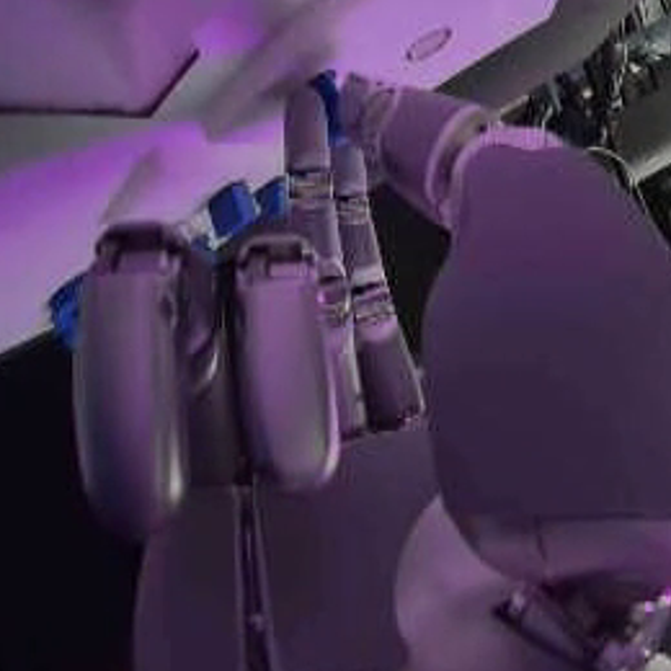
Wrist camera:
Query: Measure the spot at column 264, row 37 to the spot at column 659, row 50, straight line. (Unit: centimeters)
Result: 163 centimeters
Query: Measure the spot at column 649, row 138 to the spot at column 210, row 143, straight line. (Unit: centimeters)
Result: 156 centimeters
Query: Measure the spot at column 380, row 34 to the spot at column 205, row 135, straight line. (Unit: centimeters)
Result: 7 centimeters
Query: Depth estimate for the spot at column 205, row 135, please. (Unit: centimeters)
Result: 12 centimeters
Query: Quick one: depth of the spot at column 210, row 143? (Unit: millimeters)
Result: 127 millimeters
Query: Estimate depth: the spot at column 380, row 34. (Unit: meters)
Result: 0.10 meters
